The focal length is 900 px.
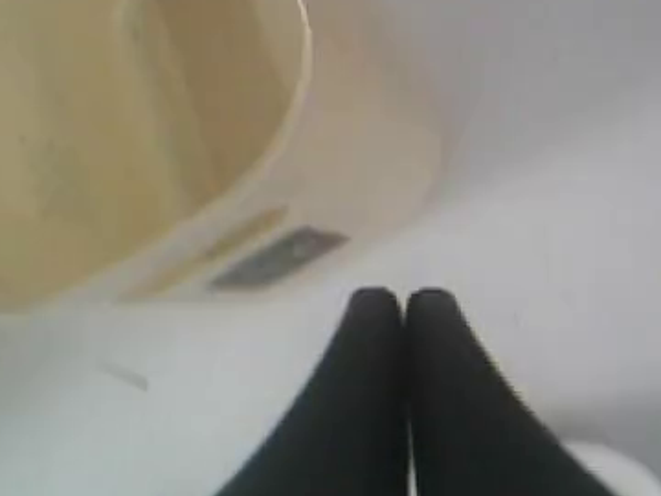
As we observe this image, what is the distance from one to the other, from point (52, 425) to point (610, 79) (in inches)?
12.76

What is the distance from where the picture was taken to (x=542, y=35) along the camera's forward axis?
0.405m

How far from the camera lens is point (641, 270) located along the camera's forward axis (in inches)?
14.37

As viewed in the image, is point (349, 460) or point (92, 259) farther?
point (92, 259)

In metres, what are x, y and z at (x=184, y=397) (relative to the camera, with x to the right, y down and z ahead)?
(-0.070, 0.071, 0.452)

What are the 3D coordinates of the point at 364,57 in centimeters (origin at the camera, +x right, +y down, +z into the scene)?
(1.3, -7.6, 35.6)

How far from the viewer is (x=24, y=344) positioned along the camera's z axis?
505 mm

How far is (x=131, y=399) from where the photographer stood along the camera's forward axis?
0.466 meters

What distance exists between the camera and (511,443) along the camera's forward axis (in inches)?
3.33

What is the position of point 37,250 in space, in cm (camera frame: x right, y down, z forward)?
(-12.4, 0.0, 39.5)

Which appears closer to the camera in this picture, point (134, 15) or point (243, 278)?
point (243, 278)

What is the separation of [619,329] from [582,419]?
0.125 feet

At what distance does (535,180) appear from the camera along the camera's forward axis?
39.3cm

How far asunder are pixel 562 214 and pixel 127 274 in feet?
0.600

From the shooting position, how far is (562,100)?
39.5cm

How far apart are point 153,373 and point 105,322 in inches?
1.68

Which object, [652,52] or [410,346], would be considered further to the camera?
[652,52]

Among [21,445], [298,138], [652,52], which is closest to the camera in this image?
[298,138]

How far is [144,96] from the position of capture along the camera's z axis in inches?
19.53

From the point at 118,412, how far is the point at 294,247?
0.476 feet

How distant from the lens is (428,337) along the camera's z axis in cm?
10.8

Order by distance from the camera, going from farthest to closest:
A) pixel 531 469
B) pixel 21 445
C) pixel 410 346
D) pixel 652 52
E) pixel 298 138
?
pixel 21 445
pixel 652 52
pixel 298 138
pixel 410 346
pixel 531 469

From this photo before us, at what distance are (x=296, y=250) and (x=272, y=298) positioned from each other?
5.4 cm
